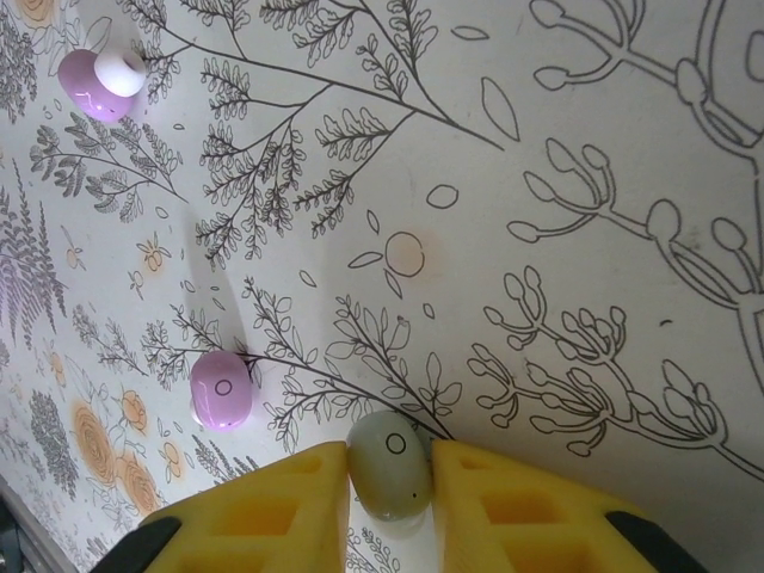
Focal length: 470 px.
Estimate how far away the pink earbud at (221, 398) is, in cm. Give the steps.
True size ≈ 2.1 cm
Endpoints: (221, 351), (221, 430)
Size in the image = 430 - 351 = 79 px
Depth = focal length * true size / size in the image = 470 * 2.1 / 79 = 12.5 cm
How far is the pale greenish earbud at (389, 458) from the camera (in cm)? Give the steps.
True size ≈ 2.1 cm
Endpoints: (386, 409), (394, 519)
Size in the image = sqrt((394 - 386)^2 + (519 - 409)^2) = 110 px
Depth = focal length * true size / size in the image = 470 * 2.1 / 110 = 9.0 cm
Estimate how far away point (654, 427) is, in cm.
7.0
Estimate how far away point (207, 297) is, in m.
0.134
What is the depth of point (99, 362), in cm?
19.0
